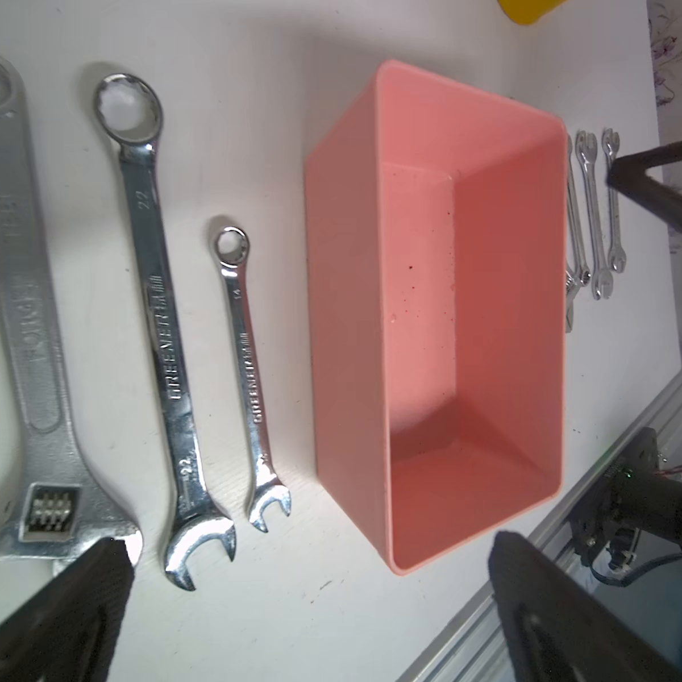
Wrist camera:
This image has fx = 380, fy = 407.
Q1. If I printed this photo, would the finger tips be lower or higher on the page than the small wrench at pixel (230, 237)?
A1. The finger tips are lower in the photo.

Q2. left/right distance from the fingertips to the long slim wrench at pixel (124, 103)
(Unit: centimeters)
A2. My estimate is 9.5 cm left.

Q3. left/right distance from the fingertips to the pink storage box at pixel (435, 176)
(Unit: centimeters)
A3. My estimate is 9.4 cm right.

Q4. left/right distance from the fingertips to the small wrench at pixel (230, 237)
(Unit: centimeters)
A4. My estimate is 4.8 cm left.

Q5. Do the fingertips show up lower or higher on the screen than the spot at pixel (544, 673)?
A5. The fingertips are higher in the picture.

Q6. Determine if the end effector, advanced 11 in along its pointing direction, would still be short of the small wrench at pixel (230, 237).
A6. No.

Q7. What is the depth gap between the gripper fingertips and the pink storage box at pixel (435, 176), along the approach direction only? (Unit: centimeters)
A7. About 25.2 cm, forward only.

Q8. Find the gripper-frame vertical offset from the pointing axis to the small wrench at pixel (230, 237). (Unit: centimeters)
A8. You'd move 3.6 cm up.

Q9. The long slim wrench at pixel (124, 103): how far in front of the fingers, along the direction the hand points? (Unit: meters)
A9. 0.157 m in the pointing direction.

